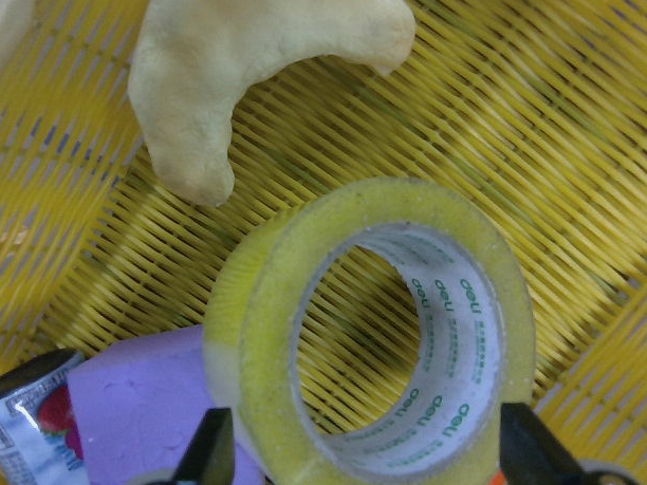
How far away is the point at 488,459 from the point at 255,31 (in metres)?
0.173

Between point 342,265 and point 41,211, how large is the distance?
0.133 metres

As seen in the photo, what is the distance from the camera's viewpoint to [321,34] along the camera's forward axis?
182 mm

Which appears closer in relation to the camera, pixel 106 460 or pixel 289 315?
pixel 289 315

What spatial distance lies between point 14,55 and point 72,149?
1.78 inches

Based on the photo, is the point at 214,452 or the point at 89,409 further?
the point at 89,409

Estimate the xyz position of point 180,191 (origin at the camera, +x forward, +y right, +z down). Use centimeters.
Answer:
(20.9, -6.1, -2.2)

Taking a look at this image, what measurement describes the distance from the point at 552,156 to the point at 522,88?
32 millimetres

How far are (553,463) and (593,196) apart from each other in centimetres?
14.0

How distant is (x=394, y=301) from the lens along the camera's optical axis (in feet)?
0.750

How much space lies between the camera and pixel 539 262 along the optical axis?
22.1 centimetres

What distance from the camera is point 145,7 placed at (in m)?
0.192

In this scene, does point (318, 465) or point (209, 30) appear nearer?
point (318, 465)

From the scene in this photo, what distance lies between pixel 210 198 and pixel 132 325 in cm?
8.0

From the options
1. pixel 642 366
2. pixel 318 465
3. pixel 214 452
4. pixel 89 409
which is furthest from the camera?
pixel 642 366

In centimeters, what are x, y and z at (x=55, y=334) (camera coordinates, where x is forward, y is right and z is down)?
(24.4, -13.3, 4.6)

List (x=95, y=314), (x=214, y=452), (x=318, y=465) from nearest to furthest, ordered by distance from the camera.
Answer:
(x=214, y=452)
(x=318, y=465)
(x=95, y=314)

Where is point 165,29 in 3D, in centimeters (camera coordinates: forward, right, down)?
(17.8, -5.7, -7.7)

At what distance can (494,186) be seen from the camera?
21.7 cm

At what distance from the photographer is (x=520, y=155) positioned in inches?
8.44

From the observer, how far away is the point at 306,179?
0.223m

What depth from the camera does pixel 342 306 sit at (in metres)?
0.232

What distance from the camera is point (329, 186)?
0.730 feet
